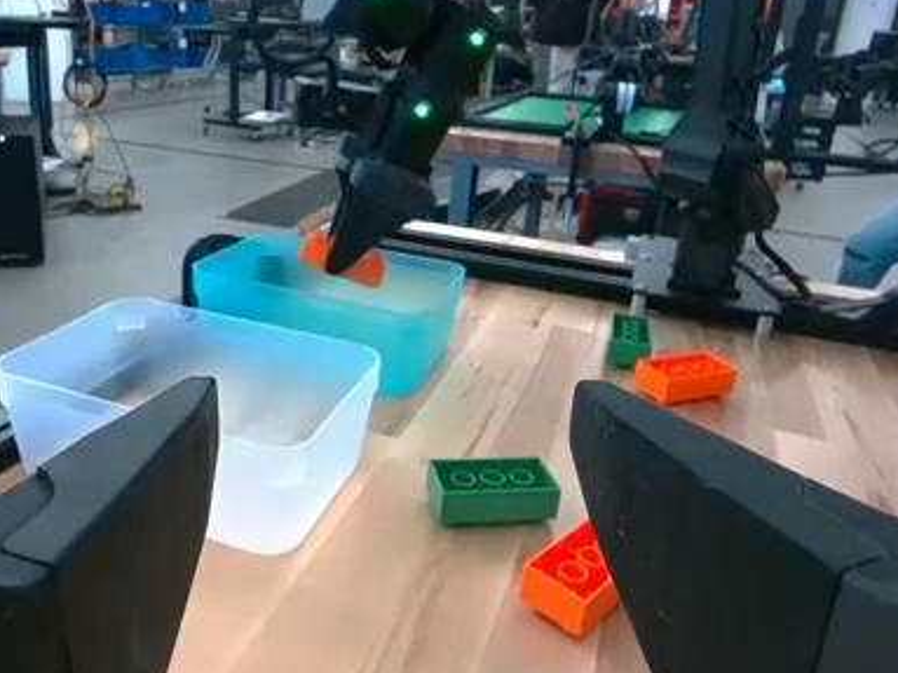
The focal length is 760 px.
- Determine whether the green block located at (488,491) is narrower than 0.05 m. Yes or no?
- Yes.
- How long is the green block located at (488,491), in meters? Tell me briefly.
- From one end to the other, the green block located at (488,491) is roughly 0.067 m.
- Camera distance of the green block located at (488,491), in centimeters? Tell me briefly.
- The green block located at (488,491) has a depth from the camera of 39.0 cm.
